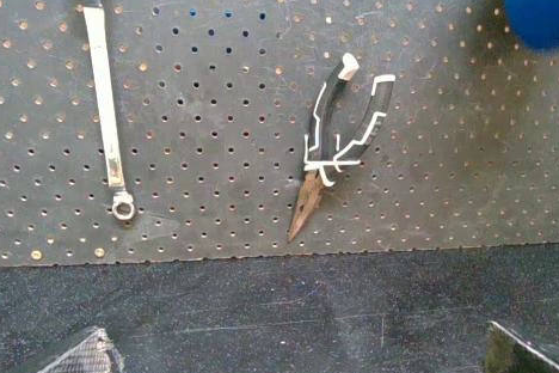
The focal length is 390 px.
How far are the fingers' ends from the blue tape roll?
30.2 cm.
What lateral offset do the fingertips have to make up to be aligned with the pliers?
1.9 cm to the right.
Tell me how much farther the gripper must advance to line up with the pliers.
24.9 cm.
